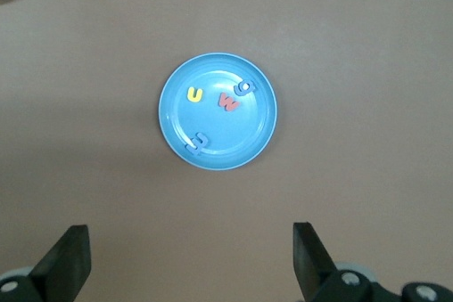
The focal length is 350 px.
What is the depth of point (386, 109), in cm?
59.5
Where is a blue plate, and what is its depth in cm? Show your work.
Location: (218, 101)
Edges: (159, 111), (276, 111)
Size in pixels = 276 - 159 = 117 px
Real size ≈ 19.7 cm
Distance = focal length * real size / size in pixels = 350 * 19.7 / 117 = 58.9 cm
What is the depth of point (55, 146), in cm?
61.1
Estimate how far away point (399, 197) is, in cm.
60.4
